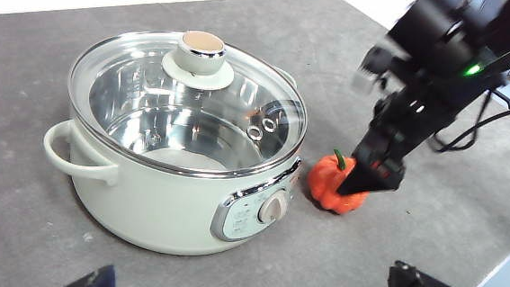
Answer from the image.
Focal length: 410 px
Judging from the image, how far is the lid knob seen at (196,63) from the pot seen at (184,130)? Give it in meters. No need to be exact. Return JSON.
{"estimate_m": 0.17}
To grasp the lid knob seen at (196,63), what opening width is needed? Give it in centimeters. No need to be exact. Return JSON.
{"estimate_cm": 6}
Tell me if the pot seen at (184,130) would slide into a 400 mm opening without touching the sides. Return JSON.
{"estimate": true}
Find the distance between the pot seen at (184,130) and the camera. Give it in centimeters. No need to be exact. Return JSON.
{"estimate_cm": 54}
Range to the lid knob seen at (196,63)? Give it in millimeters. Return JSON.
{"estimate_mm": 371}
